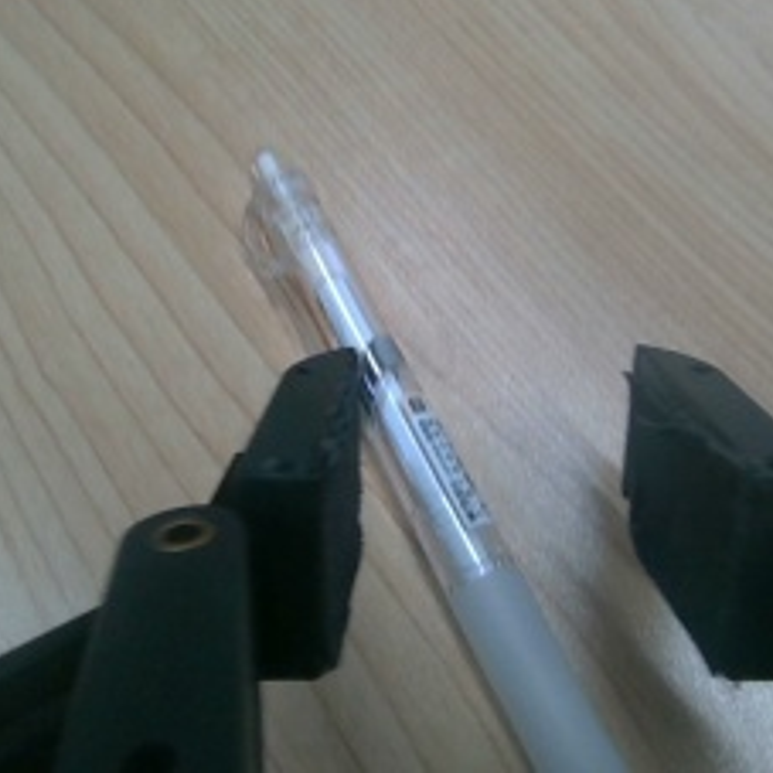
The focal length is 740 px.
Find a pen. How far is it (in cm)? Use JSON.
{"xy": [294, 253], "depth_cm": 14.5}
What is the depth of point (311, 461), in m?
0.074
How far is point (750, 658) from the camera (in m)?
0.075
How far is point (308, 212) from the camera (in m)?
0.149
